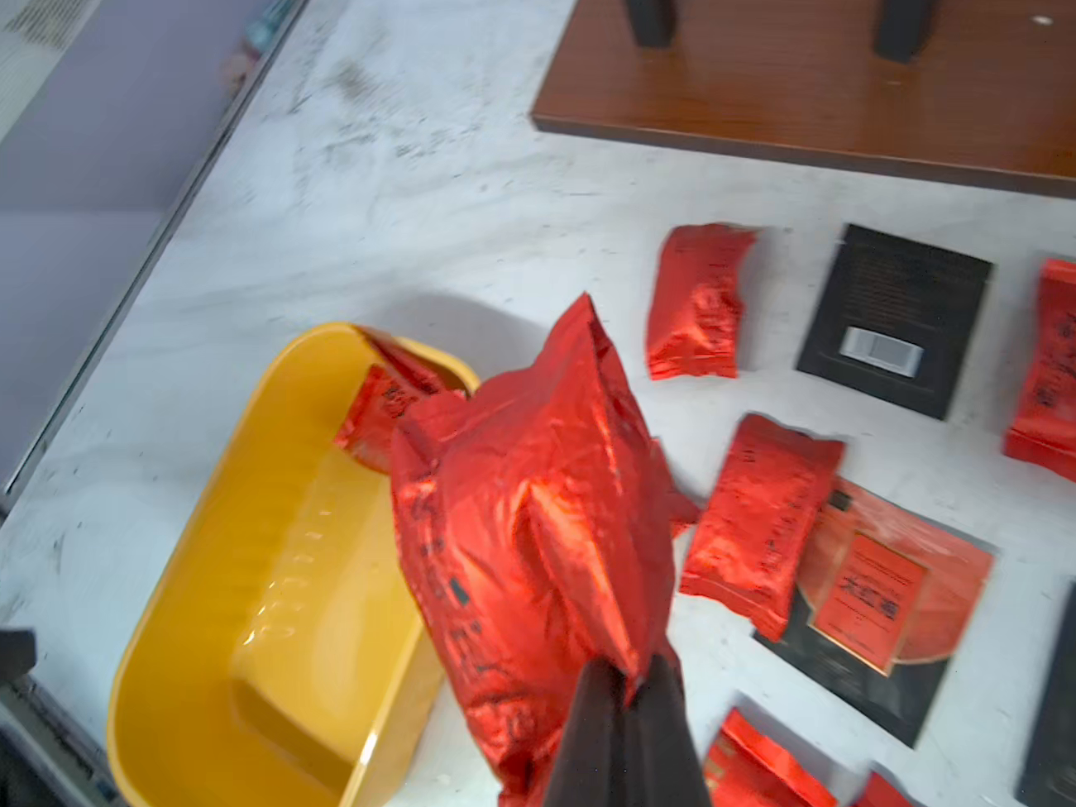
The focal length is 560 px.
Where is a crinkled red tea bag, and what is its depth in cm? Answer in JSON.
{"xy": [692, 326], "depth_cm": 30.9}
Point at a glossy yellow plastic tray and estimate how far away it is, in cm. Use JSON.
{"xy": [279, 677], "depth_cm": 34.0}
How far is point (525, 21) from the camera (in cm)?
46.0
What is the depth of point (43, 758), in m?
0.37
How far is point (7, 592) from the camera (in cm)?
42.6
